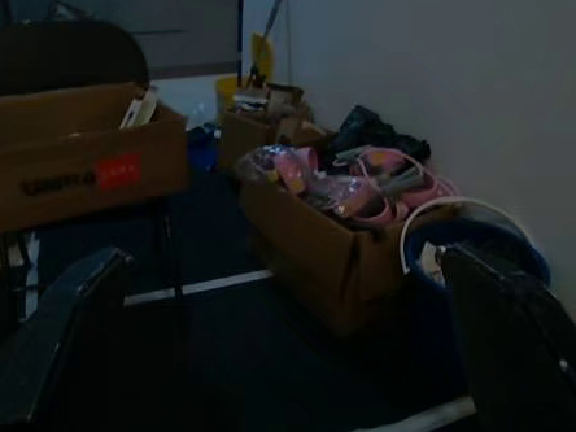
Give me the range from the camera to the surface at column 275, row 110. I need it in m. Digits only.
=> 1.87
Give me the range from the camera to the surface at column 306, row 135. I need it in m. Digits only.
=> 1.75
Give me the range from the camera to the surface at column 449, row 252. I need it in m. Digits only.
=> 0.12
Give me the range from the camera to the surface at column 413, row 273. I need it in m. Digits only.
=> 1.11
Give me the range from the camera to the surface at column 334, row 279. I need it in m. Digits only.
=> 1.23
